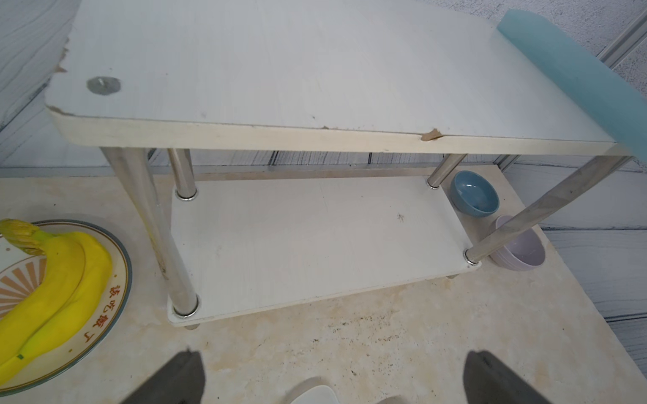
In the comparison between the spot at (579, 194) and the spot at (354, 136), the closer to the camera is the spot at (354, 136).
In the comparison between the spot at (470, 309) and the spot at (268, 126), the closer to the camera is the spot at (268, 126).
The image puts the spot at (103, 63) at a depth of 5 in.
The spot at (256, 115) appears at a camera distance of 6 in.
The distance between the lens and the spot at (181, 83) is 5 in.
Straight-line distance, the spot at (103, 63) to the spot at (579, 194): 18 in.
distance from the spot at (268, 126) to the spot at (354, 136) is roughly 2 in
